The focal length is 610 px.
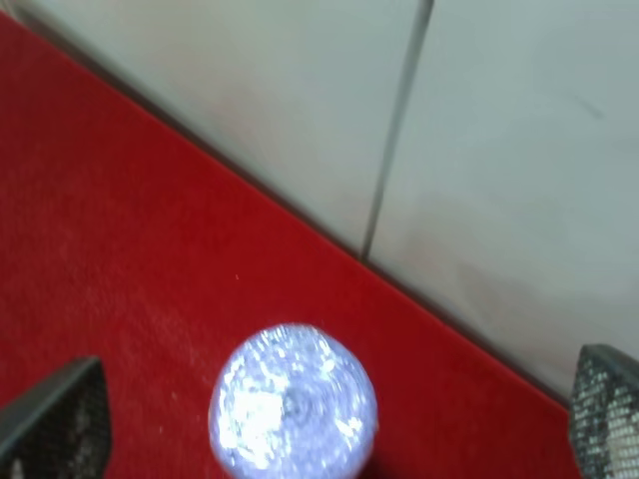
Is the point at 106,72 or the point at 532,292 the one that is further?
the point at 106,72

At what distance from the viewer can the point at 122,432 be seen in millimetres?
334

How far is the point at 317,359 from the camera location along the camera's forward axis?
0.237 m

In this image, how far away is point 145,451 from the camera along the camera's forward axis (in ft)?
1.085

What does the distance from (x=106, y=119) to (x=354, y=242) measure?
195 mm

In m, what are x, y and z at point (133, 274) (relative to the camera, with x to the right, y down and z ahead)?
(-0.116, 0.021, 0.376)

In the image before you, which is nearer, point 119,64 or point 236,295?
point 236,295

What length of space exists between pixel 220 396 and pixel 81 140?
10.23 inches

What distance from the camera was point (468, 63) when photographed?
9.12 inches

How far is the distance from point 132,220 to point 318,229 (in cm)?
12.1

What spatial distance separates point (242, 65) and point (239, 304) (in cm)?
14.1

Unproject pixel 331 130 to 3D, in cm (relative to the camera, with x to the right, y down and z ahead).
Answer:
(0.5, -6.0, 32.6)

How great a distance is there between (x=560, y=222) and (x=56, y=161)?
12.59 inches

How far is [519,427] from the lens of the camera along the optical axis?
1.153 ft

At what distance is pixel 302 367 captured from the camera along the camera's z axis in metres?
0.235

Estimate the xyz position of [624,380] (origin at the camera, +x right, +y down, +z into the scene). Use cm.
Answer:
(4.7, 2.2, 9.6)

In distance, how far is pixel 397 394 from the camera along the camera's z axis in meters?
0.355

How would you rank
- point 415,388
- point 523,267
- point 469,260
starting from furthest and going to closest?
point 415,388
point 469,260
point 523,267

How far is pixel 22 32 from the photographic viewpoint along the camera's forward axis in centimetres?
46.2

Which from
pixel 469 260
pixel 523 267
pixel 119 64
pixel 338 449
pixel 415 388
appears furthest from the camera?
pixel 119 64

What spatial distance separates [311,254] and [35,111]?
8.69 inches

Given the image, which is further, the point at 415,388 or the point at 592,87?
the point at 415,388

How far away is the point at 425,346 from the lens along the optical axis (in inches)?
14.52
